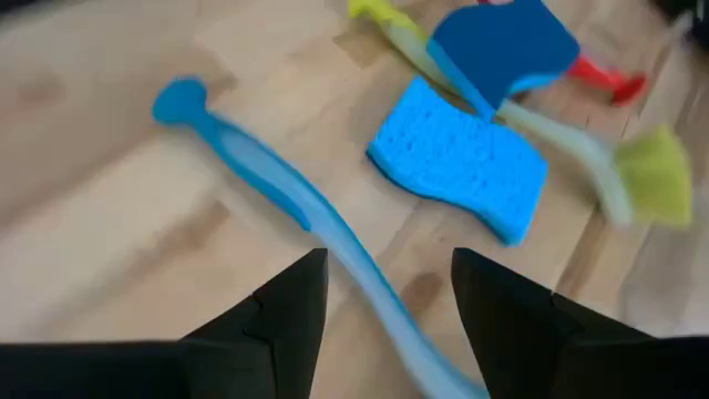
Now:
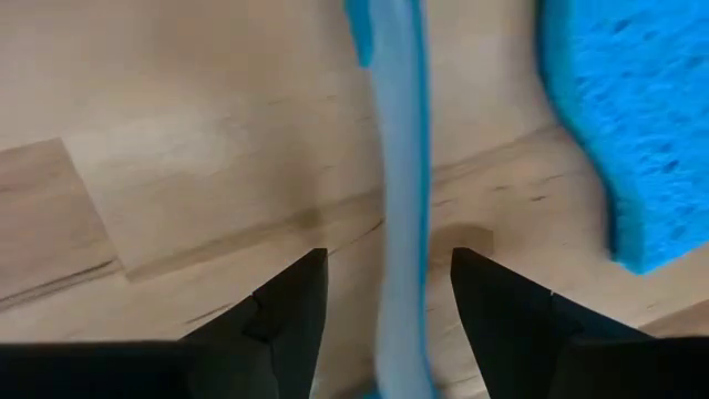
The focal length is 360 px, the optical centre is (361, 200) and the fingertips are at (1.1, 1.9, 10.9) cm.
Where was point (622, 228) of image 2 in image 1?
[496, 227]
